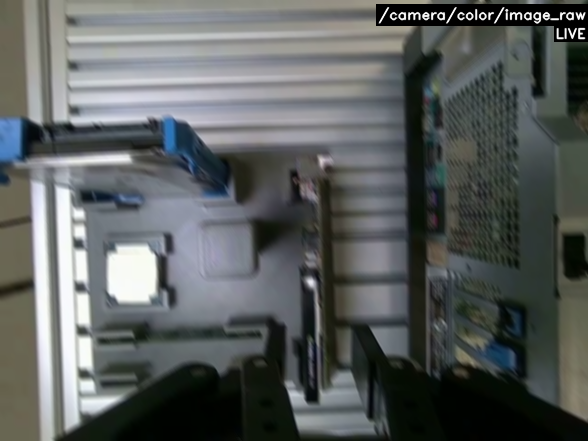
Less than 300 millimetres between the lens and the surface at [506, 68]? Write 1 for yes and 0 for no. 1
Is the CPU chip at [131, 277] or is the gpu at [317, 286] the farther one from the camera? the CPU chip
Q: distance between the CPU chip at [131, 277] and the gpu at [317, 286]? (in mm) 162 millimetres
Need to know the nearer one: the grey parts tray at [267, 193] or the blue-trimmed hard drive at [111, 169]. the blue-trimmed hard drive
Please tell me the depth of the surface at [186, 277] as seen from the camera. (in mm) 318 millimetres
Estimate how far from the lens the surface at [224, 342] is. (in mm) 304 millimetres
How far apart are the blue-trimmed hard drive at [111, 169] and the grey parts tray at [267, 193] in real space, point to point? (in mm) 148 millimetres
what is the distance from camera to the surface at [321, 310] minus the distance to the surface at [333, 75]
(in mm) -76 millimetres
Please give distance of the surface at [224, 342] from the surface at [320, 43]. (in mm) 273 millimetres
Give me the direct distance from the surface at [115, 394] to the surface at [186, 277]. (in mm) 129 millimetres
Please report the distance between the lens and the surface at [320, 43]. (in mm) 322 millimetres
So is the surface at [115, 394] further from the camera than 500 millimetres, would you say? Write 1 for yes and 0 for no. 0
